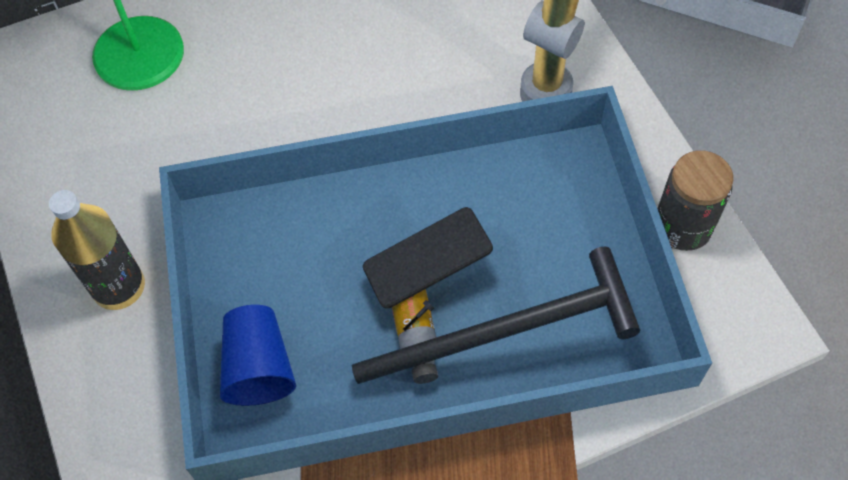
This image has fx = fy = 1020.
The distance from the camera to the hammer at (517, 323) is 1180 mm.
Measured point to point, the cup at (254, 358) and the bottle at (95, 252) are 219 mm apart.
The distance from the camera to the jar at (695, 199) is 1206 mm.
In this image, the depth of the cup at (254, 358) is roughly 1166 mm.
From the lens, the surface at (698, 428) is about 2155 mm away.
